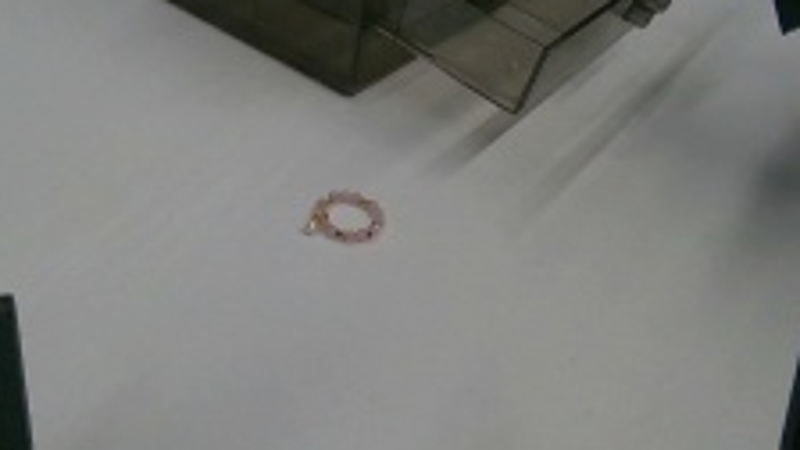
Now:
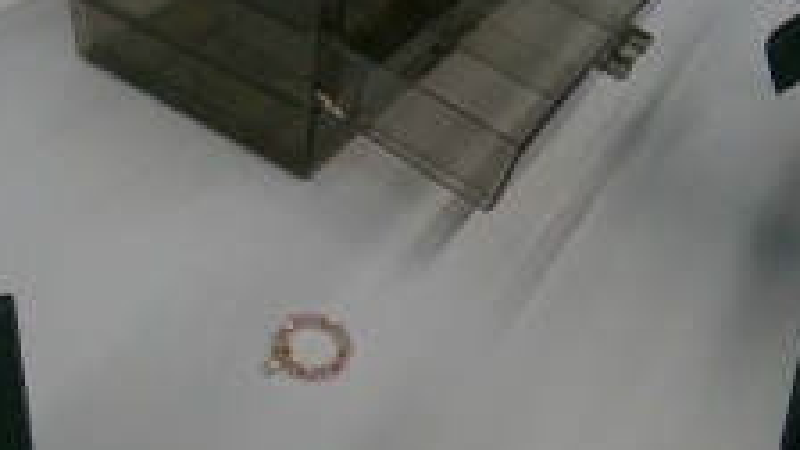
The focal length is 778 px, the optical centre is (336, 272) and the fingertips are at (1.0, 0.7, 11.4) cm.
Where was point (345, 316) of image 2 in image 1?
[379, 197]
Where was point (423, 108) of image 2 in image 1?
[460, 30]
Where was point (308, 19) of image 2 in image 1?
out of view
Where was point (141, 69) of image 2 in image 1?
[208, 4]
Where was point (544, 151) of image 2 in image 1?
[570, 93]
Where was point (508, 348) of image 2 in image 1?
[528, 238]
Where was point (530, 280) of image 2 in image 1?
[551, 190]
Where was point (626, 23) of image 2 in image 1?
out of view
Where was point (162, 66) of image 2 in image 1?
[229, 1]
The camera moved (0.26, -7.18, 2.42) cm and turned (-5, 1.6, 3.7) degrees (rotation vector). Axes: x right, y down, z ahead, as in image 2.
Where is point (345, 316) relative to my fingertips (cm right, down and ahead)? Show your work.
Match in image 1: (379, 197)
Lens distortion: small
Without the rotation = (379, 197) rotated by (5, -1.6, -3.7) degrees = (350, 126)
Disparity in y = 126 - 316 = -190 px
Pixels from centre = 126 - 272 = -146 px
Depth = (focal length * move down - pixels from centre * move ahead) / disparity = (778 * (-7.18) - (-146) * 2.42) / (-190) = (-5586.04 - (-353.32)) / (-190) = -5232.72 / (-190) = 27.5 cm
Right of the camera = (x - centre x) * depth / focal length = (345 - 336) * 27.5 / 778 = 0.3 cm
Down from the camera = (y - centre y) * depth / focal length = (316 - 272) * 27.5 / 778 = 1.6 cm
Offset = (right, down, depth) - fingertips = (0.3, 1.6, 27.5) - (1.0, 0.7, 11.4) = (-0.7, 0.9, 16.1) cm
Between the fingers? no
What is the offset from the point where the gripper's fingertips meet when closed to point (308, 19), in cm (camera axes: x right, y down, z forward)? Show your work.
Match in image 1: out of view, so can't triangulate
Depth ≈ 27.1 cm
Right of the camera = (x - centre x) * depth / focal length = (308 - 336) * 27.1 / 778 = -1.0 cm
Down from the camera = (y - centre y) * depth / focal length = (19 - 272) * 27.1 / 778 = -8.8 cm
Offset = (right, down, depth) - fingertips = (-1.0, -8.8, 27.1) - (1.0, 0.7, 11.4) = (-2.0, -9.5, 15.7) cm
Between the fingers? no
